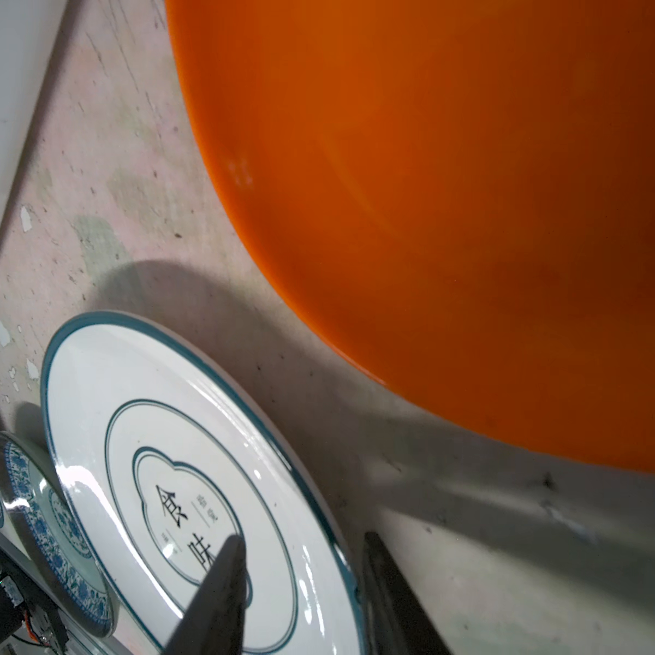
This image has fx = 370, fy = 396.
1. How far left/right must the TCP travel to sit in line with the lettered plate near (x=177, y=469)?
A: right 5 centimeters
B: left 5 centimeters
B
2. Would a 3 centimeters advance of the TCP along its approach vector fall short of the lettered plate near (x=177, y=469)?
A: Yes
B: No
A
